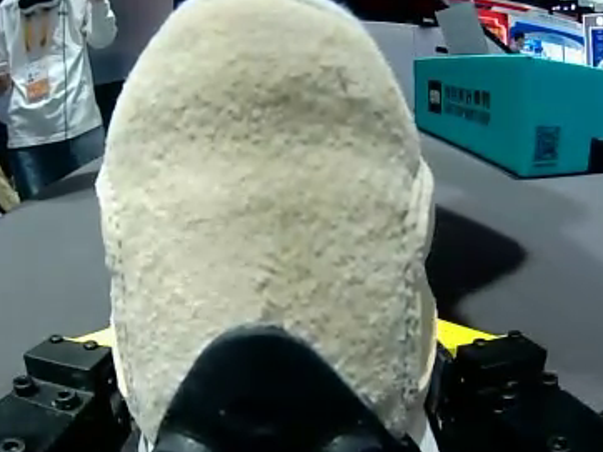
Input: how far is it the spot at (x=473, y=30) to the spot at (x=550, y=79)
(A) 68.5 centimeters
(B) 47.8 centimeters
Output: (B) 47.8 centimeters
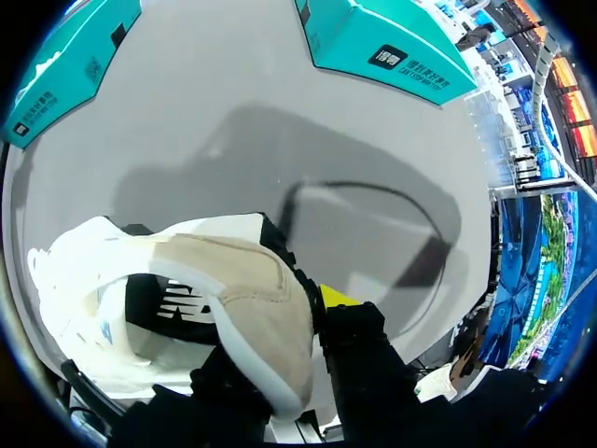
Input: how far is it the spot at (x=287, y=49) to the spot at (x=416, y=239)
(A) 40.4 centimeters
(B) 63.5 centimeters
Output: (A) 40.4 centimeters
